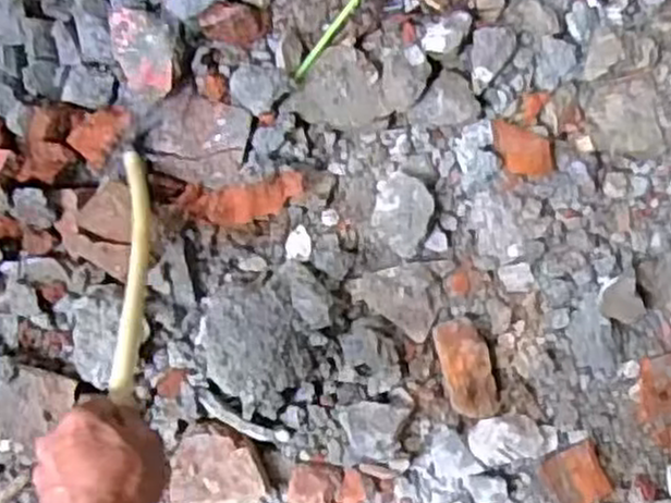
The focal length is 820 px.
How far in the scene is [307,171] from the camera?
0.850m

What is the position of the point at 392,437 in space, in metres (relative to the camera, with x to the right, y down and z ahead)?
(0.056, 0.180, 0.797)

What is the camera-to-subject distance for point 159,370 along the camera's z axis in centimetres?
81.9

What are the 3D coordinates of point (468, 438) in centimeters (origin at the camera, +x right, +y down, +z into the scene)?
(13.3, 18.5, 80.7)

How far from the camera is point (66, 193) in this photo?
853mm

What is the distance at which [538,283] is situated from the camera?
2.754ft

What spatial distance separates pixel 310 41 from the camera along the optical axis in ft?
2.844

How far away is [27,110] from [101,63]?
0.285 ft

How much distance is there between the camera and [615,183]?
83.8 centimetres

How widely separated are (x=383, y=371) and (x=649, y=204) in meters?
0.331

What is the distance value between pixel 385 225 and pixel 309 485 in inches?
10.50

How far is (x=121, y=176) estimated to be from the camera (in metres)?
0.836

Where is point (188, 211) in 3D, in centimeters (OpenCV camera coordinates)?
(-14.6, -4.0, 84.6)

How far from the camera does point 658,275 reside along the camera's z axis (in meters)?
0.842

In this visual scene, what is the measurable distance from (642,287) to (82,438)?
0.581 metres

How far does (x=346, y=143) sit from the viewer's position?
874mm

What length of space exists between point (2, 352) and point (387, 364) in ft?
1.198

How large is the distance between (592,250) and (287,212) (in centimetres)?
31.9
